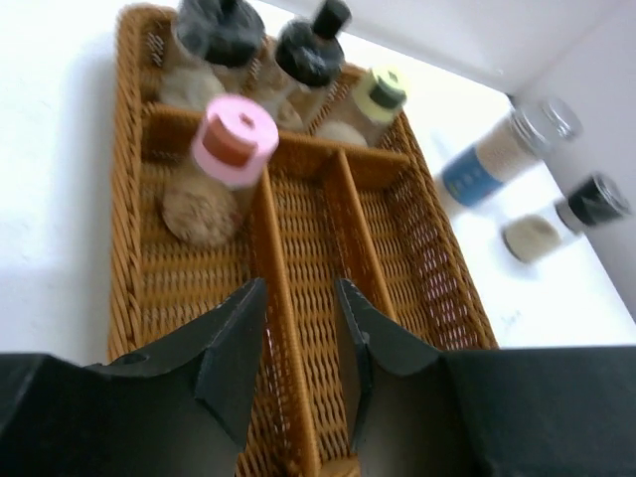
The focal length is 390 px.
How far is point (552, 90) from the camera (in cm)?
77.6
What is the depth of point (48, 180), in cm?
28.3
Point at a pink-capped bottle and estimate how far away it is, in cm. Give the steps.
Position in the image: (209, 194)
Edge pixels: (189, 156), (255, 189)
Apparent size = √((255 − 189)² + (189 − 156)²) = 74 px
Actual size ≈ 4.8 cm
Distance from the camera = focal length × actual size / apparent size = 390 × 4.8 / 74 = 25.3 cm
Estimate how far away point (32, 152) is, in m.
0.287
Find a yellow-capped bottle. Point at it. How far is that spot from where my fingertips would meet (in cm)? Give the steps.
Where the fingertips would meet: pixel (298, 287), depth ≈ 14.9 cm
Yellow-capped bottle: pixel (359, 121), depth ≈ 36.9 cm
Forward = object depth − fingertip depth = 36.9 − 14.9 = 22.0 cm
Right of the fingertips ≈ 5.1 cm
Down from the fingertips ≈ -13.3 cm
Straight-line distance = √(forward² + right² + down²) = √(22.0² + 5.1² + (-13.3)²) = 26.2 cm
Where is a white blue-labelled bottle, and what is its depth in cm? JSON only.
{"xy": [535, 128], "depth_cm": 36.8}
